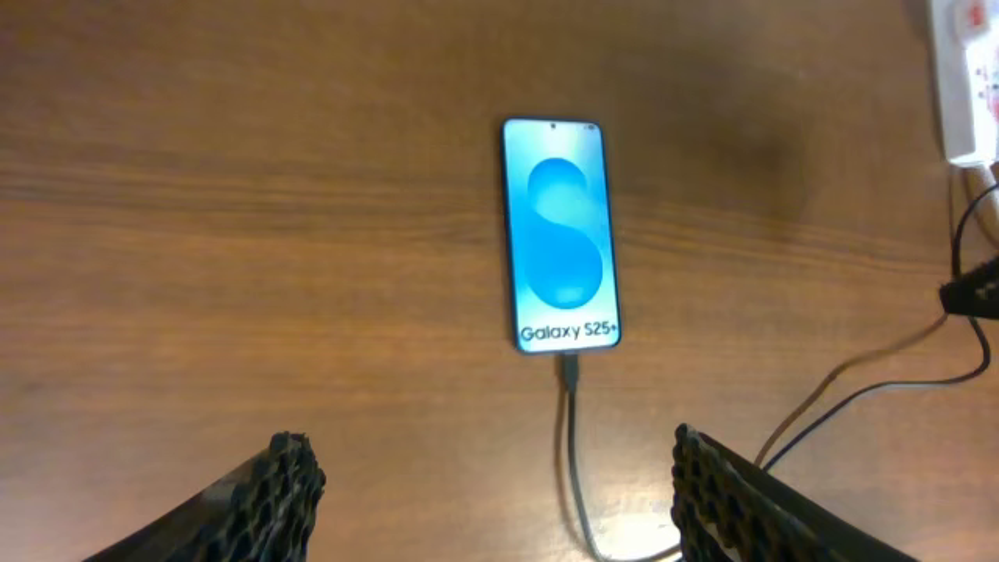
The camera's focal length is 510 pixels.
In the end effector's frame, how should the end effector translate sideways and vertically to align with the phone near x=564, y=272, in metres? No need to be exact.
0.04 metres right, 0.07 metres down
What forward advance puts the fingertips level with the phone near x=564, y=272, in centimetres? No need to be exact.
24 centimetres
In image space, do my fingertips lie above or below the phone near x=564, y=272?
below
